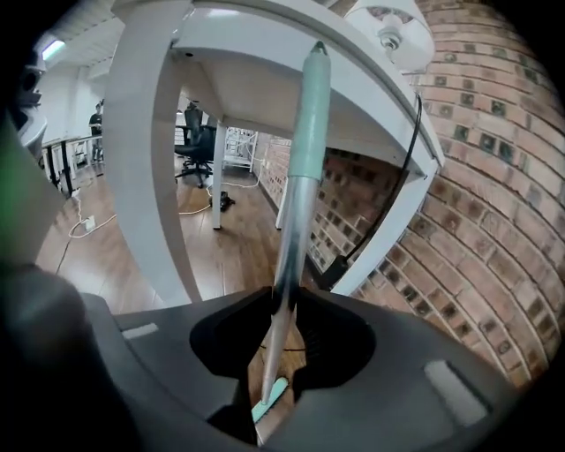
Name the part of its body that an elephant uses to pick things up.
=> An elephant picks things up with its trunk.
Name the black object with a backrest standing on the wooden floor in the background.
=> It's an office chair.
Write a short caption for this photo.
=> Gripper holding a slim two-tone tool near a brick wall
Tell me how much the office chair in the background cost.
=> I can't tell what the chair cost from a photo.
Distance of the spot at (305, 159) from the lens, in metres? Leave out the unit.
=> 0.073
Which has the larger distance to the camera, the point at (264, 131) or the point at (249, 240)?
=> point at (249, 240)
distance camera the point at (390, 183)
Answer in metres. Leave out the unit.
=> 0.369
